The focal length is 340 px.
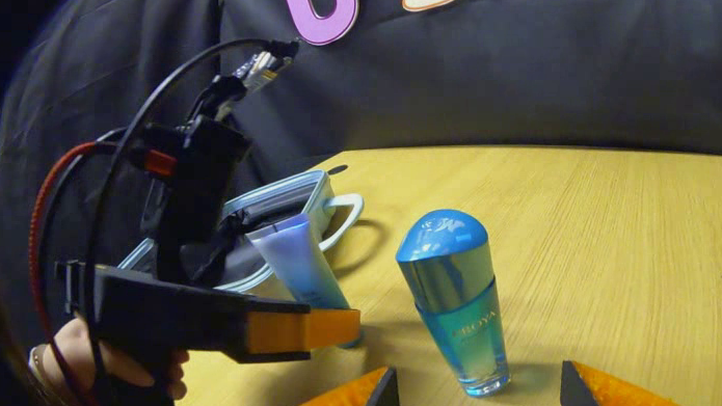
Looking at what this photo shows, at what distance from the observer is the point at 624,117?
1.361ft

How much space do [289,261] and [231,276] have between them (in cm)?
29.7

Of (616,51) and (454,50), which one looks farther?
(454,50)

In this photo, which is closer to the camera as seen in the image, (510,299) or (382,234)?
(510,299)

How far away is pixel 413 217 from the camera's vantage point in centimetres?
46.4

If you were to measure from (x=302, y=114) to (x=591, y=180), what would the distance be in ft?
2.719

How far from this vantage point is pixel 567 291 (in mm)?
227

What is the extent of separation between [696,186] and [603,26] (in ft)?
1.075

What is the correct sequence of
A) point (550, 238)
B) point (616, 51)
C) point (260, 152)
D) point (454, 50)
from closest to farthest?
1. point (550, 238)
2. point (616, 51)
3. point (454, 50)
4. point (260, 152)

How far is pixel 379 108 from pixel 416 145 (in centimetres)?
13.7

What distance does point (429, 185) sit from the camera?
1.824ft

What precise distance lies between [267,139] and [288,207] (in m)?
0.695

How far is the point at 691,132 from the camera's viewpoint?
1.092 feet

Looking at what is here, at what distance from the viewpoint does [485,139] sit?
64.0cm

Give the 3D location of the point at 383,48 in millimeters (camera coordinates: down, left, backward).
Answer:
(-386, -22, -670)

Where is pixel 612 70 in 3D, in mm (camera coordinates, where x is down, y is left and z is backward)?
(-267, -376, -389)

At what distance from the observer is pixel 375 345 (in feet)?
0.867

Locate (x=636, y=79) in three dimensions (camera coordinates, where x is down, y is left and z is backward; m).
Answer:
(-0.250, -0.410, -0.367)

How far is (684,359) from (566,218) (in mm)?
235

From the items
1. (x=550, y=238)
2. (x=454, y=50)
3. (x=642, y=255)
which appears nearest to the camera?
(x=642, y=255)

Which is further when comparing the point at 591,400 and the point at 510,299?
the point at 510,299

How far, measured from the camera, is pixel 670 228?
0.743ft

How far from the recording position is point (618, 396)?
75 mm
